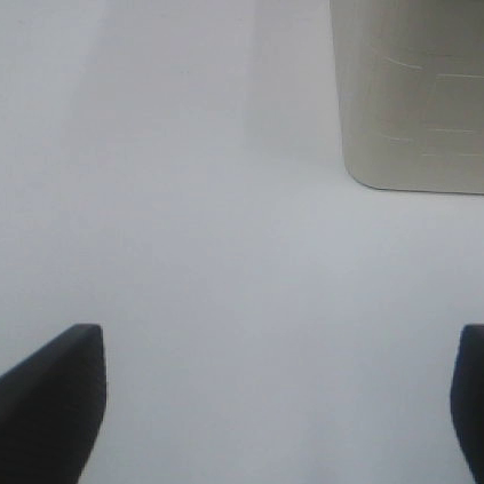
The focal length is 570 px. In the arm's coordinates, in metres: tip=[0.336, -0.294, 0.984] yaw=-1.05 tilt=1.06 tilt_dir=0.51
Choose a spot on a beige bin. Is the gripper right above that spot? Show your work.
Beige bin: pixel (475, 90)
Where the gripper would land: below the image
Error right in the image ≈ 0.143 m
Error up in the image ≈ 0.269 m
Image right, in the arm's axes = (cos(yaw), sin(yaw)) = (cos(-1.05), sin(-1.05)) = (0.498, -0.867)
Image up, in the arm's axes = (-sin(yaw), cos(yaw)) = (0.867, 0.498)
Move = error right × image right + error up × image up = 0.143 × (0.498, -0.867) + 0.269 × (0.867, 0.498) = (0.304, 0.010) m
New position = tip + move = (0.336, -0.294) + (0.304, 0.010) = (0.640, -0.284) m
Length of the move = √(0.304² + 0.010²) = 0.304 m
Lined up (within 0.02 m)? 0.304 ≥ 0.02, so no
